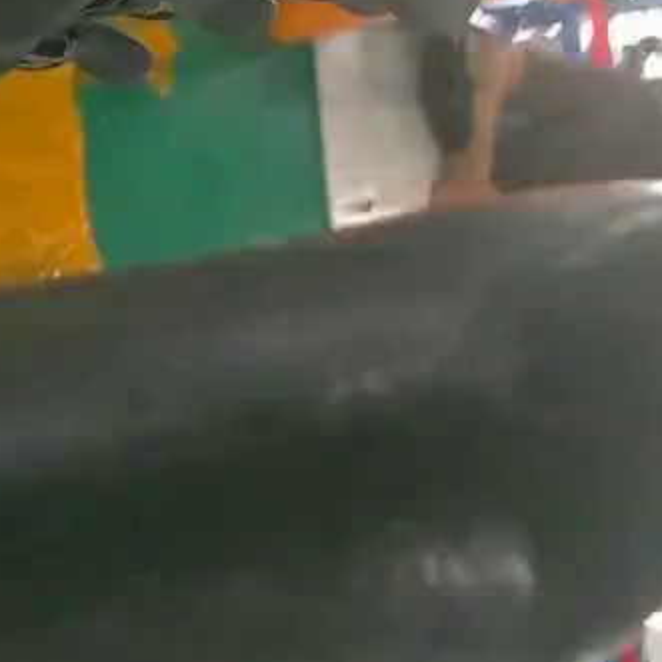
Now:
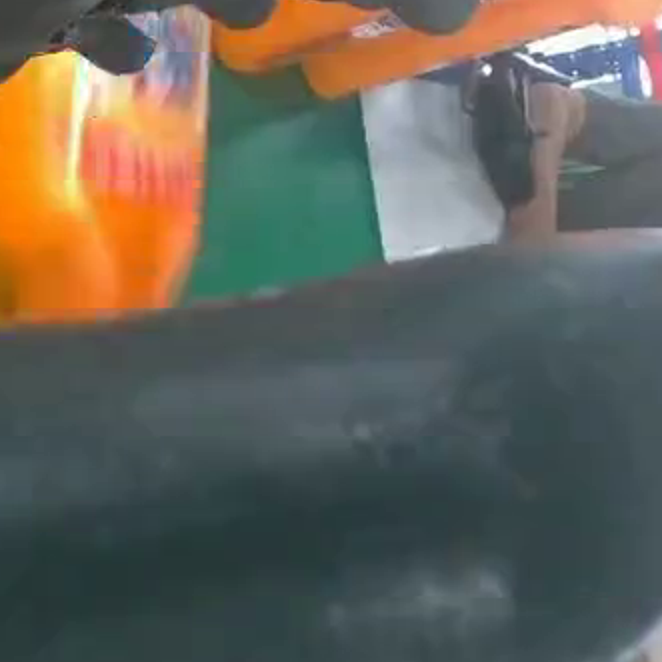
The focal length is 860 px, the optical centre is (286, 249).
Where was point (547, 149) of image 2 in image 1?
[487, 99]
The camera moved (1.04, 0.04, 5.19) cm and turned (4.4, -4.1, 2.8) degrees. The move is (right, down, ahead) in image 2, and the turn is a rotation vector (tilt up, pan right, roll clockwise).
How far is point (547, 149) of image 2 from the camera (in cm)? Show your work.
In image 1: (487, 99)
Lens distortion: small
Without the rotation = (487, 99) rotated by (-4.4, 4.1, -2.8) degrees = (544, 153)
Parallax in y = 153 - 149 = 4 px, too small to triangulate
Estimated depth ≈ 107.4 cm
